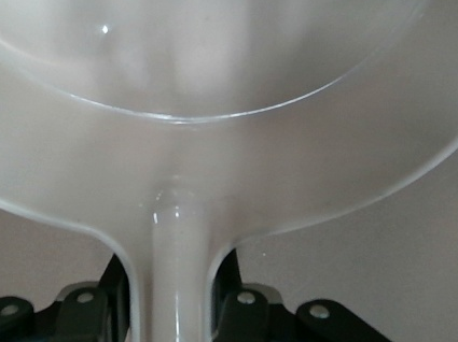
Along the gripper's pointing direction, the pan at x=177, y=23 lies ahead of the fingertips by 12mm.
